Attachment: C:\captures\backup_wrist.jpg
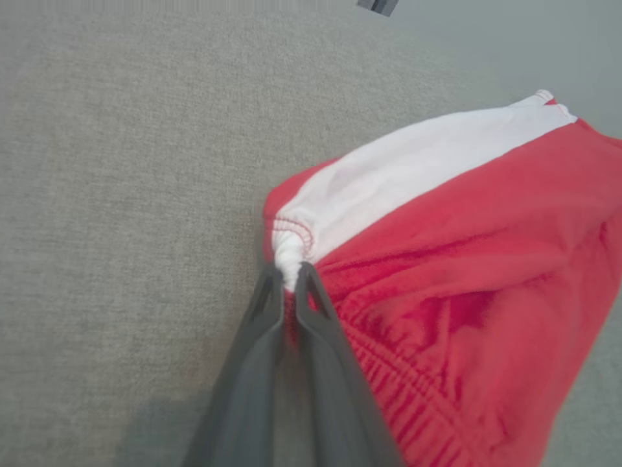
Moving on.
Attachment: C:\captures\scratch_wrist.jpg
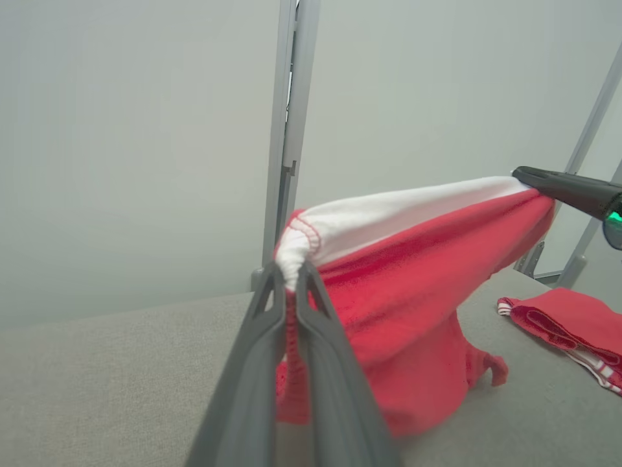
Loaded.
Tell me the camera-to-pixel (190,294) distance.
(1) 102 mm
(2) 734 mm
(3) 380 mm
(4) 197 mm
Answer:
2
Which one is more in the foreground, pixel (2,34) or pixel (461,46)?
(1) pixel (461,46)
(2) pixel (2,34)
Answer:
2
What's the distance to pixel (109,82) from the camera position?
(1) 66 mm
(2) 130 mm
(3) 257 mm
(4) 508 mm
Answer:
4
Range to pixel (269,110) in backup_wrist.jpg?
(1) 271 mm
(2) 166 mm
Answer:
2
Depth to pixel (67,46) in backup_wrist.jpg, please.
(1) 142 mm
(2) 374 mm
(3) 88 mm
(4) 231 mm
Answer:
1
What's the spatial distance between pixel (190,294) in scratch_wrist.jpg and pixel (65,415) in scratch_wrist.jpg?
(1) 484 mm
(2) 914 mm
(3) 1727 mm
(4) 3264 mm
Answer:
1
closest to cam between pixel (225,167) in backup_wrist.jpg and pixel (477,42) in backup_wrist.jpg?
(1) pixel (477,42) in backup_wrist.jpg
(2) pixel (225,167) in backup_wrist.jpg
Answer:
2
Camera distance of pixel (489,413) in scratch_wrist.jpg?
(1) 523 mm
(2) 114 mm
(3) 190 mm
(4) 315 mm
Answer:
4
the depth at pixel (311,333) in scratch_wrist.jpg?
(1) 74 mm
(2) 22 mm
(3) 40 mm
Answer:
1
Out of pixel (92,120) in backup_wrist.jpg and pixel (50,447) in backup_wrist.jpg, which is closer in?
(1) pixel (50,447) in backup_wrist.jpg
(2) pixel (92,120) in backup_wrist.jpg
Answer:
1
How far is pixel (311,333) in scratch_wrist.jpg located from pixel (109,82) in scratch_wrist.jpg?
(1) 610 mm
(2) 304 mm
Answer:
1
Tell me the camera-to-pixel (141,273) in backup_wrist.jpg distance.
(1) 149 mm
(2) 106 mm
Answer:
2
